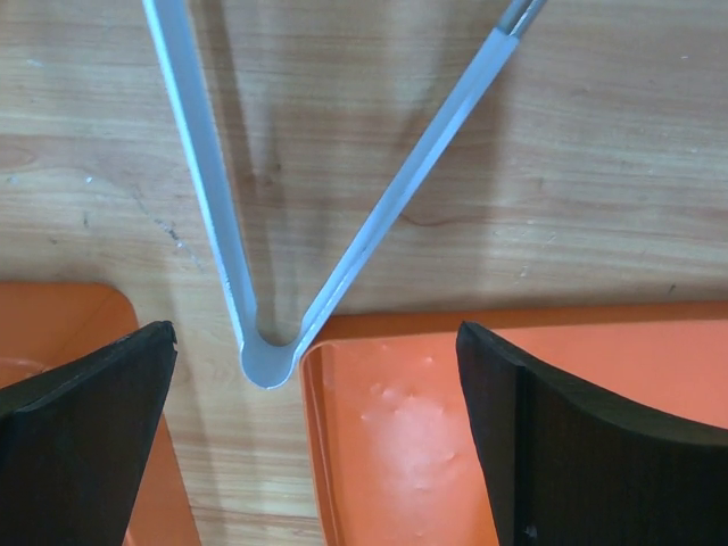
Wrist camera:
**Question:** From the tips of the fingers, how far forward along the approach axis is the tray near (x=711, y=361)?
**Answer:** 0.018m or so.

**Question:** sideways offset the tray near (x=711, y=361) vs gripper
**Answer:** Should be 0.159m to the right.

